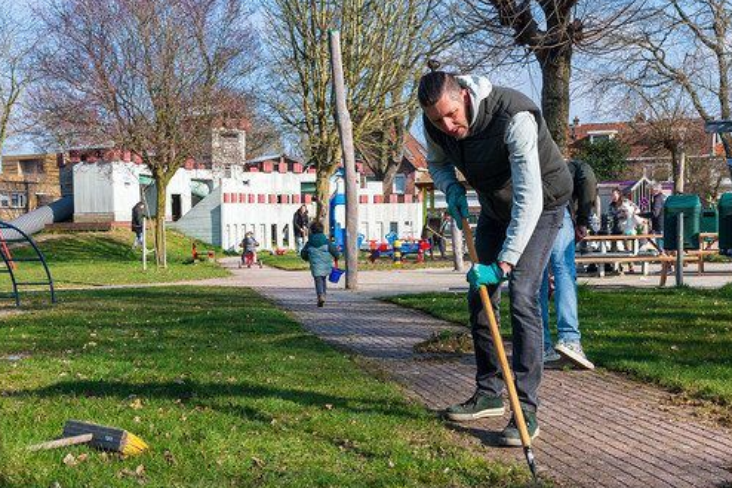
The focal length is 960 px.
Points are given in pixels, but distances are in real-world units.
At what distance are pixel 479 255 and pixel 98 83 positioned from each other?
25.4 meters

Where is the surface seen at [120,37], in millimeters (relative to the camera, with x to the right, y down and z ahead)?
(-7520, -6316, 29156)

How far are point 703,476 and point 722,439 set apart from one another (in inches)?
31.4

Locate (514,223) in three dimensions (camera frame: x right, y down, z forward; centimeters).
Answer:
(77, -11, 498)

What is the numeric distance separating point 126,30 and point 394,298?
1820 centimetres

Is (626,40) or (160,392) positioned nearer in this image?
(160,392)

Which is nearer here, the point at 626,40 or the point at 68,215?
the point at 626,40

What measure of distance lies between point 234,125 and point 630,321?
23.4 meters

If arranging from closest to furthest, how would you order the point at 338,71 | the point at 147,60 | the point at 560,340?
the point at 560,340 → the point at 338,71 → the point at 147,60

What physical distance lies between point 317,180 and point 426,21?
6834 mm

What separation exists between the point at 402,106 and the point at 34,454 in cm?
3023

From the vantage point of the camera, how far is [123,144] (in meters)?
29.3

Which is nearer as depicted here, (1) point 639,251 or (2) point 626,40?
(2) point 626,40

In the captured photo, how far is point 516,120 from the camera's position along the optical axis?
5.00 m

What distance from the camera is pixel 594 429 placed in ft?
17.7

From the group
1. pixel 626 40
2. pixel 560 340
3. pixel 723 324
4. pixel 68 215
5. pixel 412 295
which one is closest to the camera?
pixel 560 340

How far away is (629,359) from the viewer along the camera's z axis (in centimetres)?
752

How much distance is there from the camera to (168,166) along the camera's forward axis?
3012 cm

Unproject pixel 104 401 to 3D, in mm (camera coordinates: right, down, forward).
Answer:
(-1648, 990, 5994)

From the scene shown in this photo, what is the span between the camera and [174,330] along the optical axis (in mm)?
10515

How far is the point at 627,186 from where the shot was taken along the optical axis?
153 ft

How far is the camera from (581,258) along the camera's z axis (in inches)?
571

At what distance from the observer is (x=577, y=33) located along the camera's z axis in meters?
11.5
